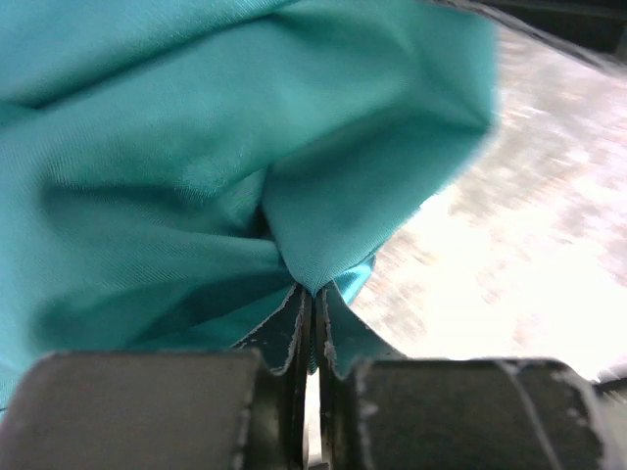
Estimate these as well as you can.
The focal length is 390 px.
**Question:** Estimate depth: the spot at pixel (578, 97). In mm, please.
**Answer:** around 162 mm

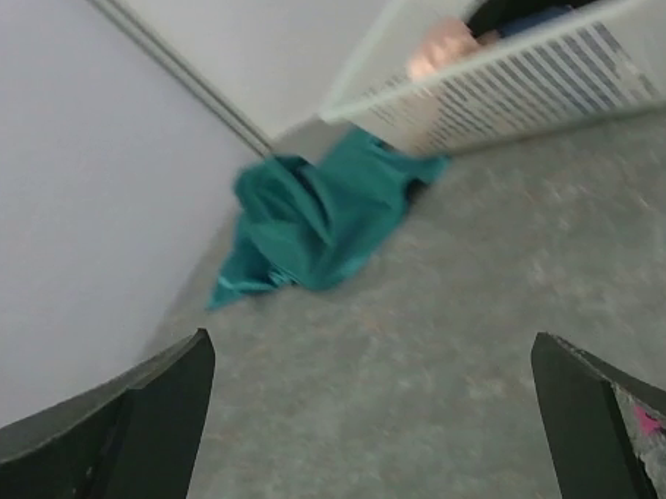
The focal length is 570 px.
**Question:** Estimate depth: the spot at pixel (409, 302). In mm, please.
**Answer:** around 451 mm

